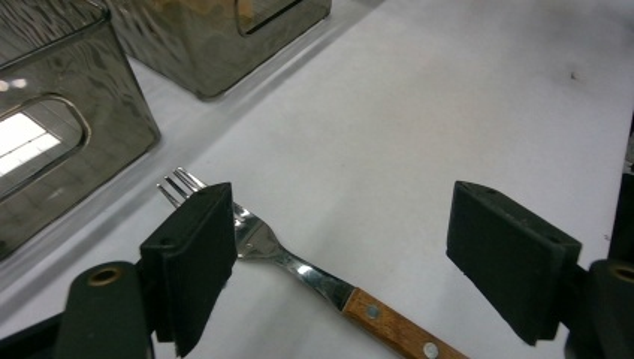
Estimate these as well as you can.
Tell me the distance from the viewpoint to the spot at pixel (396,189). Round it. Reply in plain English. The camera is 19cm from the spot at pixel (396,189).
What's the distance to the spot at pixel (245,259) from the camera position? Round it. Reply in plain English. I'd say 16cm.
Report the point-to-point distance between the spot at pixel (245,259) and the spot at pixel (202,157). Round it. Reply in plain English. My estimate is 7cm.
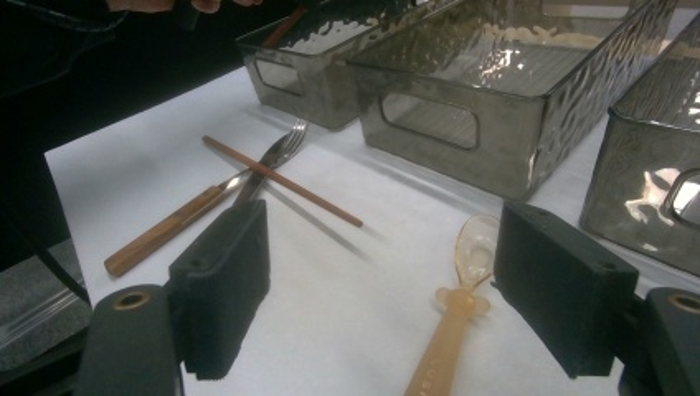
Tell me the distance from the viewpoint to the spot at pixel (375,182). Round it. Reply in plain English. The camera is 28cm from the spot at pixel (375,182).
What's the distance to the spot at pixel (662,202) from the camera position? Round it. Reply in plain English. I'd say 17cm.
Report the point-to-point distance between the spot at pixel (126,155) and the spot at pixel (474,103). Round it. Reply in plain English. My estimate is 37cm.
